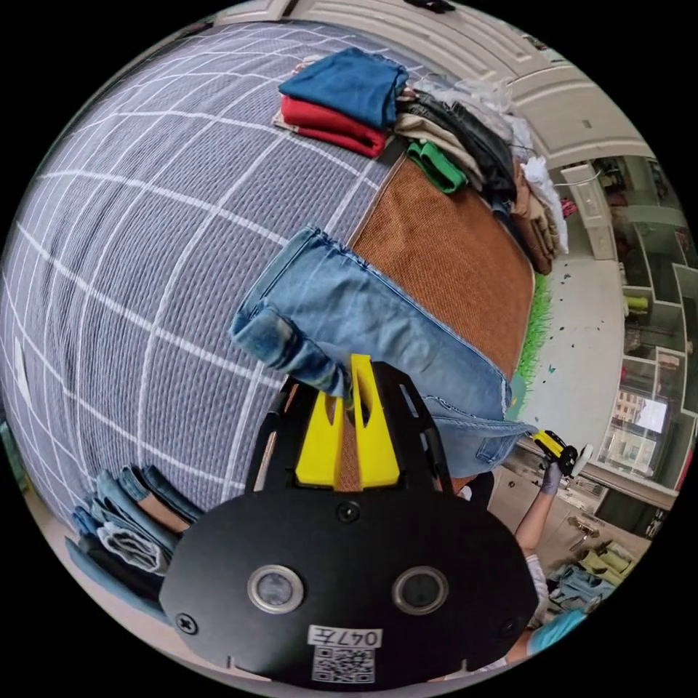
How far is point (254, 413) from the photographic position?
1.057 ft

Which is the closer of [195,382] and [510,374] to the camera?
[195,382]

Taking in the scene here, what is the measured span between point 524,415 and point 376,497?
195.3 cm

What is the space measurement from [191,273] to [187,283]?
0.017m

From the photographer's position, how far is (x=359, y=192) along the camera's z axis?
1.128 feet

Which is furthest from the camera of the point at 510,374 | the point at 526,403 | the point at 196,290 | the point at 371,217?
the point at 526,403

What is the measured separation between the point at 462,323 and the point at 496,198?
46.8 cm

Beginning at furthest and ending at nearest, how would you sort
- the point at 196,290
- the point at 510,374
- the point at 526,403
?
the point at 526,403
the point at 510,374
the point at 196,290

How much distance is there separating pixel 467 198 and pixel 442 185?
0.119 metres

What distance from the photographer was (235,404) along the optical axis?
30.8cm

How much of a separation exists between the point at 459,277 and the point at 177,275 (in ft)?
2.000

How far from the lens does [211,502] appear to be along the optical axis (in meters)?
0.295

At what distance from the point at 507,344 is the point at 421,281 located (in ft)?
1.475

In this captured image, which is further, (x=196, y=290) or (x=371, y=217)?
(x=371, y=217)

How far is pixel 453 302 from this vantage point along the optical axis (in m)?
0.469

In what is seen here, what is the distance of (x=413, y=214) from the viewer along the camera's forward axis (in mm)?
396

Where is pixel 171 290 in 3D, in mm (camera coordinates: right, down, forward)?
(-289, -103, 245)

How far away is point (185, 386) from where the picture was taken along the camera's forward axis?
0.270m

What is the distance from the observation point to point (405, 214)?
1.260ft

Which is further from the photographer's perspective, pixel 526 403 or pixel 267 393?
pixel 526 403

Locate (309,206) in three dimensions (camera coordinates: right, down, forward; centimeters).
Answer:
(-7.7, -27.3, 31.7)

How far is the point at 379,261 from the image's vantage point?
38.0 cm

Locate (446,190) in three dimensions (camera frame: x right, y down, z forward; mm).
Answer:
(248, -426, 393)
